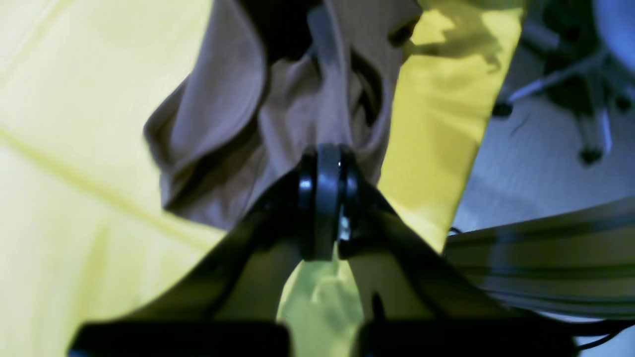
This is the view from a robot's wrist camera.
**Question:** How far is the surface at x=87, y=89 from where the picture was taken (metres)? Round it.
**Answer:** about 0.21 m

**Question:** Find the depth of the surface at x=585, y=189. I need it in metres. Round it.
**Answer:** about 1.02 m

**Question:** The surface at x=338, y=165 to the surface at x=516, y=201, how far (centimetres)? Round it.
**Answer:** about 115 cm

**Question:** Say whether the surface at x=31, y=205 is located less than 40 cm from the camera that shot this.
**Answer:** yes

